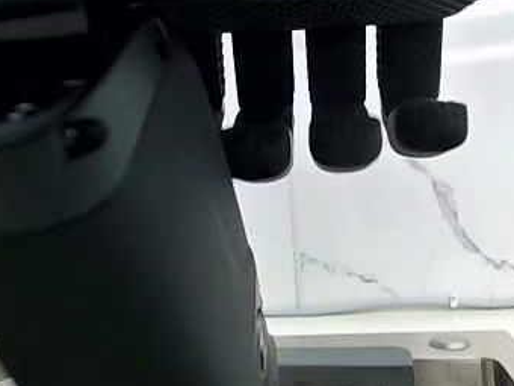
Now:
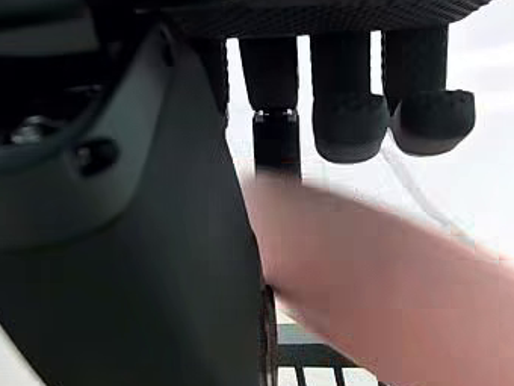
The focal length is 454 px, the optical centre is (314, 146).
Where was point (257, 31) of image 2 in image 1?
on the gripper
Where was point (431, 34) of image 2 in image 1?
on the gripper
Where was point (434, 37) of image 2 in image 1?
on the gripper
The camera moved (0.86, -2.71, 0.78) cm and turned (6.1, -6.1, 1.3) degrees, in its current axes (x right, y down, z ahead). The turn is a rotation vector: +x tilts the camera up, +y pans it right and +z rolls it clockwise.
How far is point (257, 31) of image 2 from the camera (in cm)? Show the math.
Same point in image 1: it moves with the camera, so can't triangulate
Depth by eye ≈ 8.3 cm
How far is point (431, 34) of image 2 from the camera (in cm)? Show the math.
Same point in image 1: it moves with the camera, so can't triangulate
Depth by eye ≈ 10.5 cm
